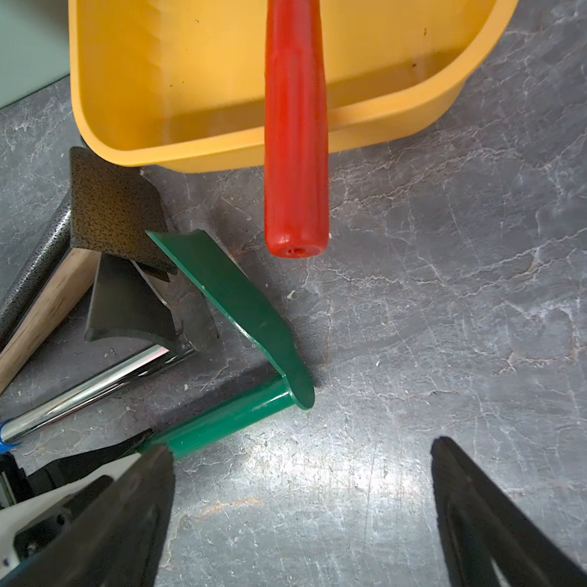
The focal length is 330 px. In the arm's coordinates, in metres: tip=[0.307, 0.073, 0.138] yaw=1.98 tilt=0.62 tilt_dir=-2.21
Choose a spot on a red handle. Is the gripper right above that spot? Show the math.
Red handle: pixel (295, 78)
Going straight down, the gripper lands at: (365, 379)
Error right in the image ≈ -0.012 m
Error up in the image ≈ 0.130 m
Image right, in the arm's axes = (cos(yaw), sin(yaw)) = (cos(1.98), sin(1.98)) = (-0.398, 0.917)
Image up, in the arm's axes = (-sin(yaw), cos(yaw)) = (-0.917, -0.398)
Move = error right × image right + error up × image up = -0.012 × (-0.398, 0.917) + 0.130 × (-0.917, -0.398) = (-0.114, -0.063) m
Target = tip + move = (0.307, 0.073) + (-0.114, -0.063) = (0.193, 0.010) m
Length of the move = √((-0.114)² + (-0.063)²) = 0.130 m
Lined up (within 0.02 m)? 0.130 ≥ 0.02, so no
